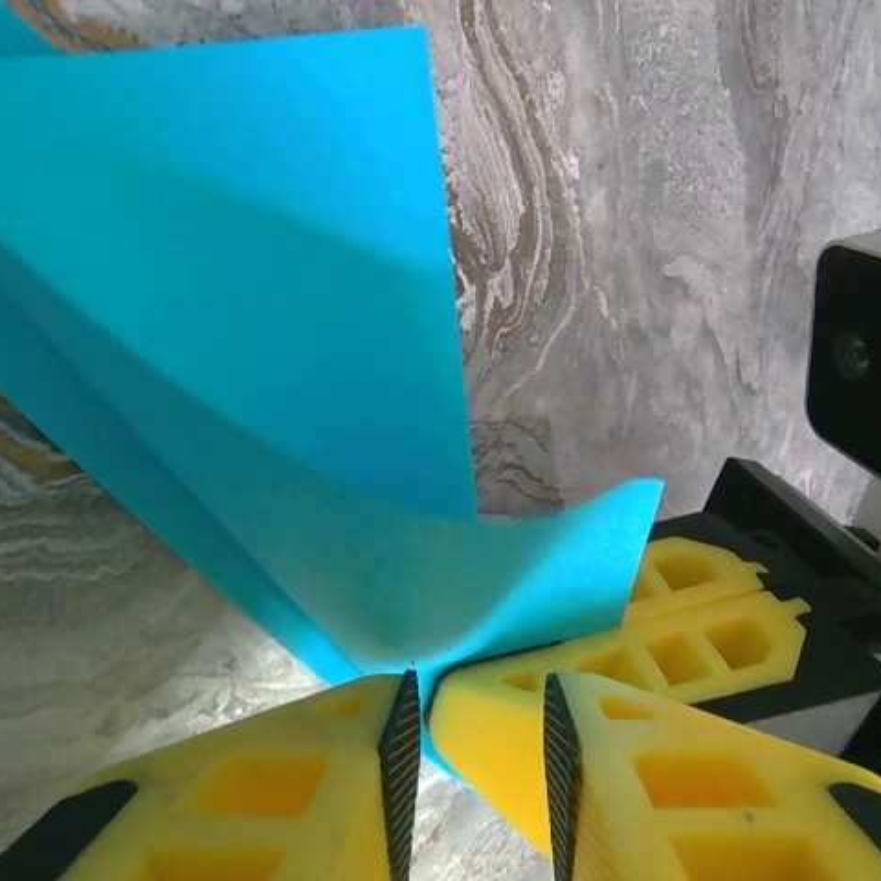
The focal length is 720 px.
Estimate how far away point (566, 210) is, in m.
0.144
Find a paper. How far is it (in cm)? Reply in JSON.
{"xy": [182, 248], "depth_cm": 7.8}
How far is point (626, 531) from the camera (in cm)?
10.3
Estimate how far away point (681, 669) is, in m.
0.121
